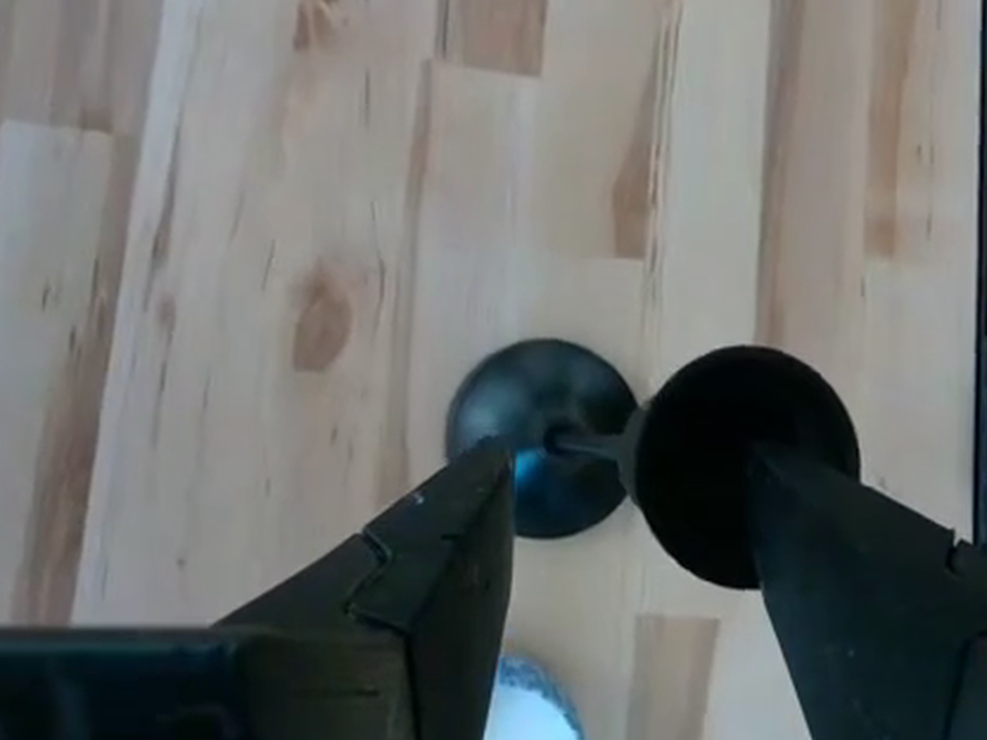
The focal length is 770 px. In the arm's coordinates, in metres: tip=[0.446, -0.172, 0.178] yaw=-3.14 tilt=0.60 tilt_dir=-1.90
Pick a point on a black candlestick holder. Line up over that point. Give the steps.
Black candlestick holder: at (722, 399)
Spot straight below the gripper: (631, 484)
Gap right in the image ≈ 0.013 m
Gap up in the image ≈ 0.012 m
Image right, in the arm's axes = (cos(yaw), sin(yaw)) = (cos(-3.14), sin(-3.14)) = (-1.000, -0.002)
Image up, in the arm's axes = (-sin(yaw), cos(yaw)) = (0.002, -1.000)
Move = gap right × image right + gap up × image up = 0.013 × (-1.000, -0.002) + 0.012 × (0.002, -1.000) = (-0.013, -0.012) m
New position = tip + move = (0.446, -0.172) + (-0.013, -0.012) = (0.433, -0.184) m
Distance to move = √((-0.013)² + (-0.012)²) = 0.018 m
Already lined up (within 0.02 m)? 0.018 < 0.02, so yes
